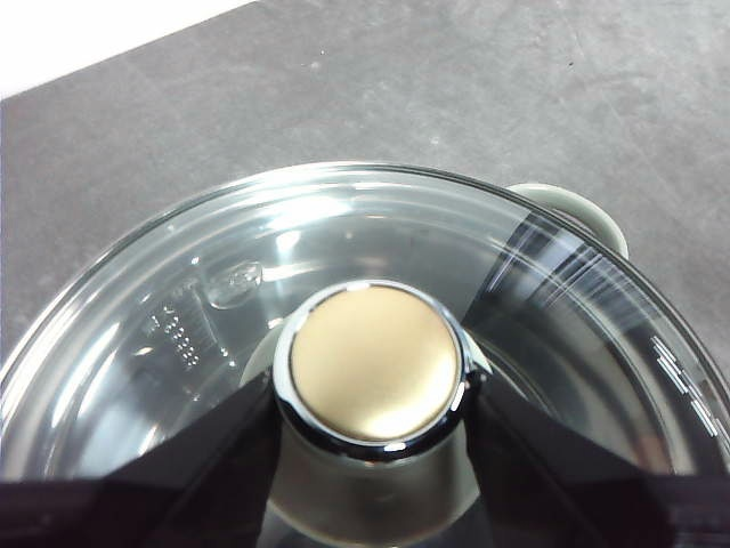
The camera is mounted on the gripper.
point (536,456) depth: 85 mm
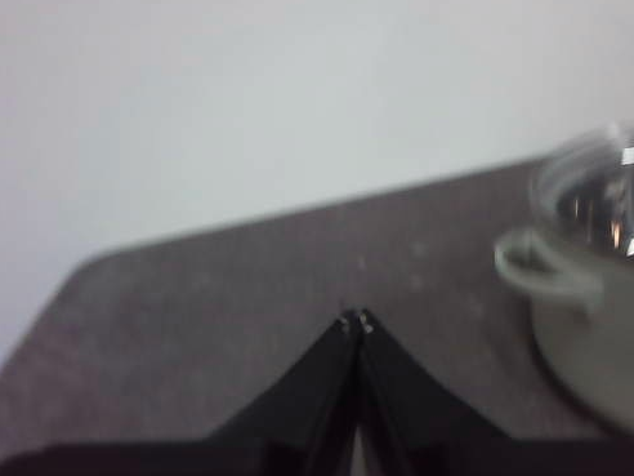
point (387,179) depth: 836 mm
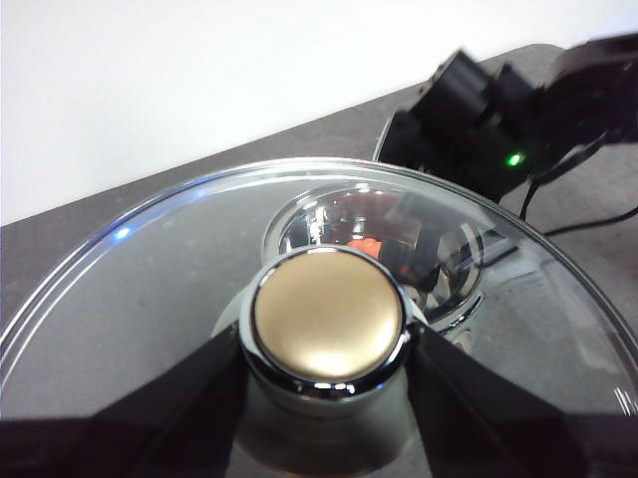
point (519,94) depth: 300 mm
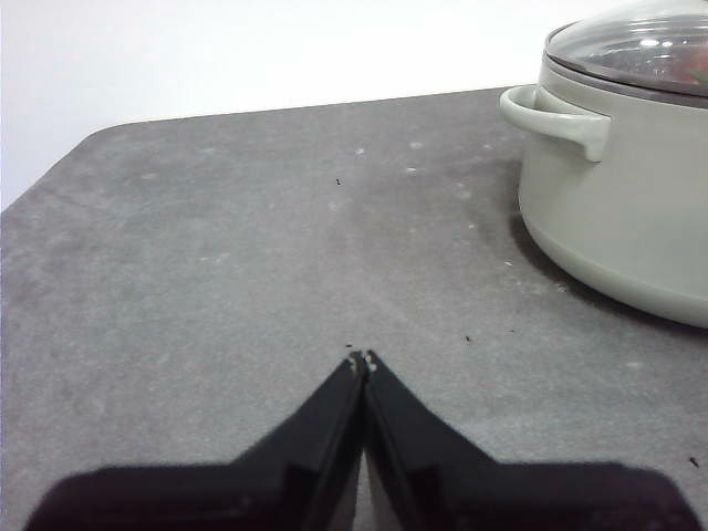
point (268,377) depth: 290 mm
